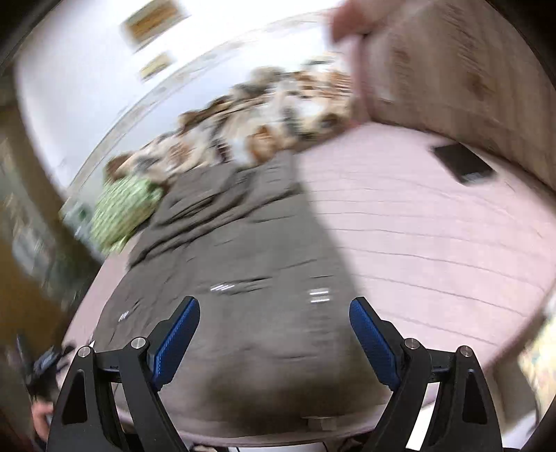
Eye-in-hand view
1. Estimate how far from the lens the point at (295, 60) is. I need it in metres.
Looks like 0.727 metres.
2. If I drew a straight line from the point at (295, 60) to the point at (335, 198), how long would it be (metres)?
I get 0.851 metres.
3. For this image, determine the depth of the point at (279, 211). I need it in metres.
Estimated at 0.327 metres.
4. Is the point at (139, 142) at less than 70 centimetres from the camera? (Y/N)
N.
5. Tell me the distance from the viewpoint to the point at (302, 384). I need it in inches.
5.0 inches or so.
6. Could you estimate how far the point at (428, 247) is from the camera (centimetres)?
About 18.5 centimetres from the camera.
